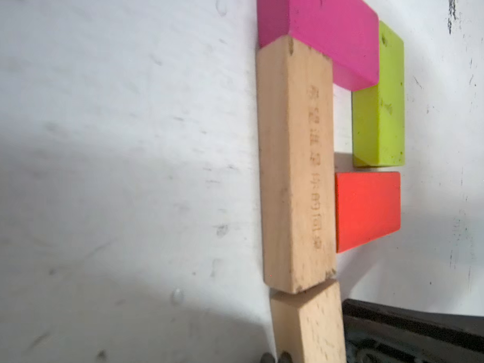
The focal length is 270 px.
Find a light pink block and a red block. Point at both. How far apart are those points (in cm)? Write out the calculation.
Light pink block: at (313, 10), depth ≈ 8.8 cm
Red block: at (368, 202), depth ≈ 11.9 cm
Gap across the image ≈ 6.5 cm
Depth gap = 11.9 - 8.8 = 3.1 cm
Distance = √(gap across the image² + depth gap²) = √(6.5² + 3.1²) = 7.2 cm
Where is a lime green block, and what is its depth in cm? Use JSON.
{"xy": [379, 101], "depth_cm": 12.4}
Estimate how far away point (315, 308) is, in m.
0.094
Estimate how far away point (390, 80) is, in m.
0.131
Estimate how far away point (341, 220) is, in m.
0.104
